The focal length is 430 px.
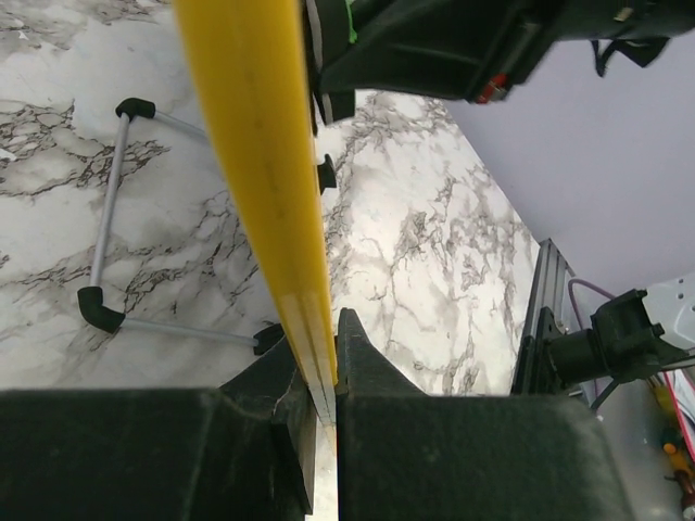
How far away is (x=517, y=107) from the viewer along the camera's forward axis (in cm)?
70.2

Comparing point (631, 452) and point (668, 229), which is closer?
point (631, 452)

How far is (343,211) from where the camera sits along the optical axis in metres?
0.392

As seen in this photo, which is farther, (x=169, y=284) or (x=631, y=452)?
(x=631, y=452)

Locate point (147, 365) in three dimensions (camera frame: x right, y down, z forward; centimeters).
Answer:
(-10.4, 5.1, 21.7)

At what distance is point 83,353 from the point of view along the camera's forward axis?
0.653 feet

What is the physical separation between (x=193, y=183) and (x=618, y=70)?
2.124 ft

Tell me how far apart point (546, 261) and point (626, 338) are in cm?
29.6

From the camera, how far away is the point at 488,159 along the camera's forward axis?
76.2cm

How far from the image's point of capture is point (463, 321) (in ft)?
1.506

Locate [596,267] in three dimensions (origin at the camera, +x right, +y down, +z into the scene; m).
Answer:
(0.455, 0.003, 0.779)

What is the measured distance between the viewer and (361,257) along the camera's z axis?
0.380m

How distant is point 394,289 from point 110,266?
24.2cm

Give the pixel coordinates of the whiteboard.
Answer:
[255,163]

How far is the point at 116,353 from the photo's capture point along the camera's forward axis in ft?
0.686

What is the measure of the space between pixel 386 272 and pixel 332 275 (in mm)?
71

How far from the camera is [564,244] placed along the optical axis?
0.783 metres

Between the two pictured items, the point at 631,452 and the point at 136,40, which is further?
the point at 631,452
